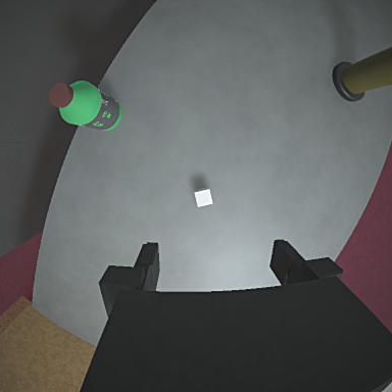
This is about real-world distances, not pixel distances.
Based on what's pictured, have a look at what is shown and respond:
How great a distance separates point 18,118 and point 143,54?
37.5cm

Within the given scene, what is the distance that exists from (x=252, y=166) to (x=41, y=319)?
69.2 centimetres

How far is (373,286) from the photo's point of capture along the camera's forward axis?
1.47 meters

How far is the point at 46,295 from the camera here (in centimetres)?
42.6

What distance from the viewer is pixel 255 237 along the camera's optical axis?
39.7cm

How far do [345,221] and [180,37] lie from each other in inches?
20.33

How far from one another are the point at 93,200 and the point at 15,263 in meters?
1.84

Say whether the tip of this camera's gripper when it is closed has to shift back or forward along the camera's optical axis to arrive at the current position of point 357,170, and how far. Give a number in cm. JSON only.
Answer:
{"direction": "forward", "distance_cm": 23.4}

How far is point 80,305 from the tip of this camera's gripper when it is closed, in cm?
48.4

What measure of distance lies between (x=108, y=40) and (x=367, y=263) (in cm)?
236.2

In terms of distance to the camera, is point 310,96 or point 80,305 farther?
point 80,305

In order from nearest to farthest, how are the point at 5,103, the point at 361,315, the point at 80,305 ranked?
the point at 361,315 < the point at 5,103 < the point at 80,305

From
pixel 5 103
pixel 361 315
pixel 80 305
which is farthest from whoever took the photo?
pixel 80 305

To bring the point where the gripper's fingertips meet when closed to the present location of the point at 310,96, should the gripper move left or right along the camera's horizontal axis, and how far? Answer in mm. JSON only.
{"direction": "right", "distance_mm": 214}

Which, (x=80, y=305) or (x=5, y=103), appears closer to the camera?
(x=5, y=103)

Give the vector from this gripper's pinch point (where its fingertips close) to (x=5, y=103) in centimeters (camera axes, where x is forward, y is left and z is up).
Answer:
(17.6, 46.0, 26.2)

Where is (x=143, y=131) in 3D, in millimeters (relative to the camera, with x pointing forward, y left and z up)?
(355, 93, 115)

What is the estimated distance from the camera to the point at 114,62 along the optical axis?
12.82 inches

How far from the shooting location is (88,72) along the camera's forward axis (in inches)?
22.63

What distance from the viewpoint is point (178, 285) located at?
0.42 metres

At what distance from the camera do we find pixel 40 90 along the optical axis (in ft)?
1.35

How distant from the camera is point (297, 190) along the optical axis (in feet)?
1.25

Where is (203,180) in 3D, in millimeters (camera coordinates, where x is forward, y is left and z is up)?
(374, -14, 26)

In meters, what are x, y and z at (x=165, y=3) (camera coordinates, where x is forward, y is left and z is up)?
(0.300, 0.058, 0.392)

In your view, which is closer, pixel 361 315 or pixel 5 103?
pixel 361 315

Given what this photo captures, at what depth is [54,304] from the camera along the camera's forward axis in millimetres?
432

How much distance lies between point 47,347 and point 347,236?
81.5cm
